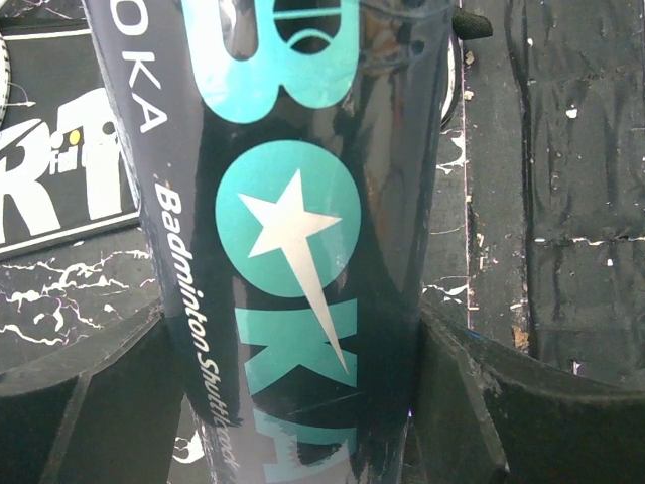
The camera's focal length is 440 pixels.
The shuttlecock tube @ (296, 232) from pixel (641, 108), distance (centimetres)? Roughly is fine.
Best guess: 27 cm.
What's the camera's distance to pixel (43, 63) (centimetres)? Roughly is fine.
Maybe 35 cm.
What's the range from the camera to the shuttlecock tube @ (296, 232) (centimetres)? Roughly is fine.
It's 7 cm away.
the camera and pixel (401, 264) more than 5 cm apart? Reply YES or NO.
YES
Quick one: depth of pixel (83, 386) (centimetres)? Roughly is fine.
That's 7 cm.
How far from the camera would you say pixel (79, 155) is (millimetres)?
That's 329 mm.
